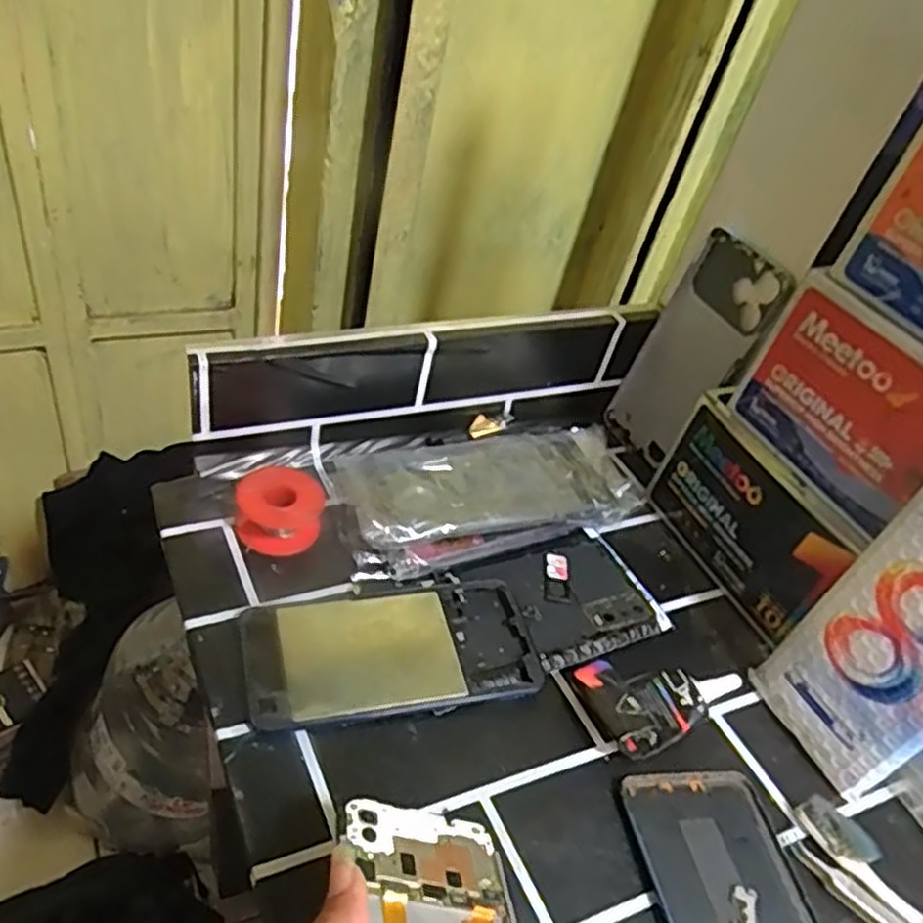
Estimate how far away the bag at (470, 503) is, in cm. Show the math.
Endpoints: (347, 539), (633, 477)
Physical size ≈ 19.5 cm
Size in pixels = sqrt((633 - 347)^2 + (539 - 477)^2) = 293 px
Focal length ≈ 760 px
Depth = focal length * physical size / size in pixels = 760 * 19.5 / 293 = 50.6 cm
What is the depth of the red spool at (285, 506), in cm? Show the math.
Endpoints: (278, 465), (278, 558)
Physical size ≈ 5.9 cm
Size in pixels = 558 - 465 = 93 px
Depth = focal length * physical size / size in pixels = 760 * 5.9 / 93 = 48.2 cm
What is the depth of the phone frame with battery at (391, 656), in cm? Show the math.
Endpoints: (244, 674), (529, 636)
Physical size ≈ 16.0 cm
Size in pixels = sqrt((529 - 244)^2 + (674 - 636)^2) = 288 px
Depth = focal length * physical size / size in pixels = 760 * 16.0 / 288 = 42.2 cm
